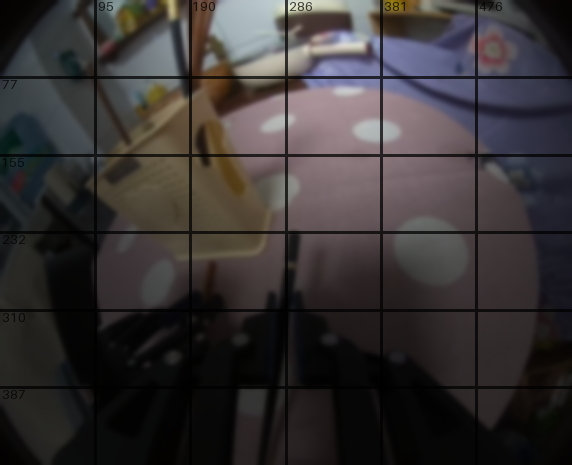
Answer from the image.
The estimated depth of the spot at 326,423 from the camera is 115 mm.
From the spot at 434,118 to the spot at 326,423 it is 407 mm.
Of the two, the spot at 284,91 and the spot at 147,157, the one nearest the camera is the spot at 147,157.
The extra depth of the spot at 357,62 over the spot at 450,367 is 333 mm.
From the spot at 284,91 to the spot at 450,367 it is 681 mm.
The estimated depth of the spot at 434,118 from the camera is 248 mm.
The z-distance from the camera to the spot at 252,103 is 546 mm.
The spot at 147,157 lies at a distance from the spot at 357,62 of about 618 mm.
